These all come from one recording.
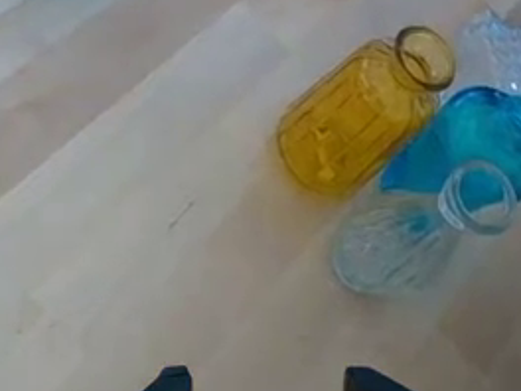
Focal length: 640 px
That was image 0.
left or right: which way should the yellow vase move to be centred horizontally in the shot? left
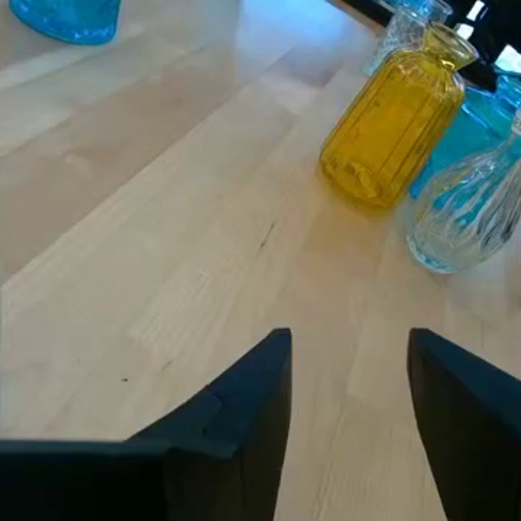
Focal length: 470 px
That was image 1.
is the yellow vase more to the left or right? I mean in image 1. right
